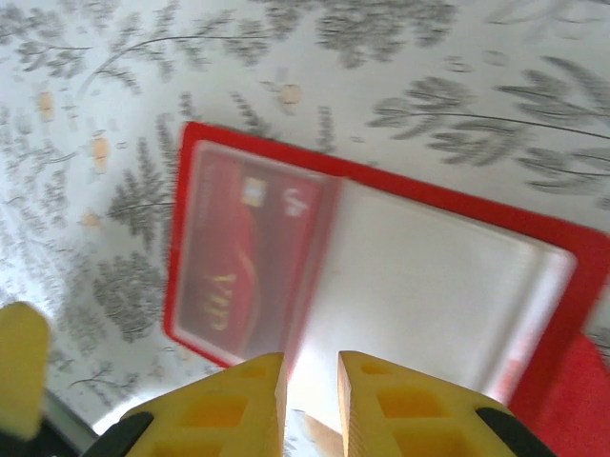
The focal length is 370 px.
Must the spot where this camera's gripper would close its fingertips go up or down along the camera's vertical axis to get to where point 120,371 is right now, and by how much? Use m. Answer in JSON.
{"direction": "down", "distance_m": 0.055}

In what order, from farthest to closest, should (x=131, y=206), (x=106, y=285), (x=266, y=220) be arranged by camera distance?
(x=106, y=285), (x=131, y=206), (x=266, y=220)

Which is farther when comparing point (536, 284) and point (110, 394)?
point (110, 394)

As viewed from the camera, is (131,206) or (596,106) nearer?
(596,106)

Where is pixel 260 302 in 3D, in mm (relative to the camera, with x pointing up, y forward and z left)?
(-31, 155, 20)

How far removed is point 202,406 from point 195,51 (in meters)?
0.149

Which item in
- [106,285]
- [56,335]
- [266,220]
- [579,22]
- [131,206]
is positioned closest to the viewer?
[579,22]

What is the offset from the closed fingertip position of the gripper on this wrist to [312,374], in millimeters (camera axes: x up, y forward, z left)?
(-24, 58, -1)

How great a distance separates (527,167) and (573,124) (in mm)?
16

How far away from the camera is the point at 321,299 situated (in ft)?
0.474

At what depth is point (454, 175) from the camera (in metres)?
0.121

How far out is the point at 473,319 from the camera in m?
0.123

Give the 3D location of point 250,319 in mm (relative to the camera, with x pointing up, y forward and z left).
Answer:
(-39, 159, 25)

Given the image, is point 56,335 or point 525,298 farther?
point 56,335

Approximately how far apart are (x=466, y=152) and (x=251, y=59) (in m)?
0.092

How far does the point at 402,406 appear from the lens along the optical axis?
2.83 inches

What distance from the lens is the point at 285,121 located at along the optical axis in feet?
0.485

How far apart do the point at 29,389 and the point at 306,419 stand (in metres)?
0.106

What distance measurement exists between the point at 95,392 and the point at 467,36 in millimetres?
291

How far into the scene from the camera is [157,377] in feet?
0.701

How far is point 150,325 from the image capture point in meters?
0.209

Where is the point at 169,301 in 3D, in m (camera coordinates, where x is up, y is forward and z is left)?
(-0.035, 0.178, 0.066)

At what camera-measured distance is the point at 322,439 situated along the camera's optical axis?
0.534 feet

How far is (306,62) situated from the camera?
14.0 centimetres

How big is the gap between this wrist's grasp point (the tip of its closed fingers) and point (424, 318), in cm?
5.5

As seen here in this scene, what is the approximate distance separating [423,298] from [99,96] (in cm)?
19.5

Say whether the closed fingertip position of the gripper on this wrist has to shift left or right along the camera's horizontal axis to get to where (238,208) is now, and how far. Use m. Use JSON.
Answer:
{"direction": "left", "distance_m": 0.029}
